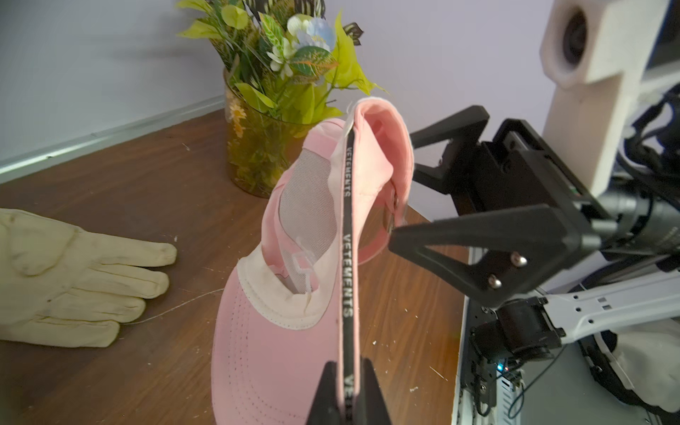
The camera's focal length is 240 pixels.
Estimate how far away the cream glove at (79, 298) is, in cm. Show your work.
Real span: about 13.3 cm
Opposite edges: (73, 346), (88, 232)
Span in pixels = sqrt((88 - 73)^2 + (346 - 232)^2) = 115 px
Distance from the camera = focal length * real span / span in pixels = 240 * 13.3 / 115 = 27.8 cm
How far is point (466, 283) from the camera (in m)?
0.144
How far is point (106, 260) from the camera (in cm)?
30.1
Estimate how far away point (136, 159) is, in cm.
40.8
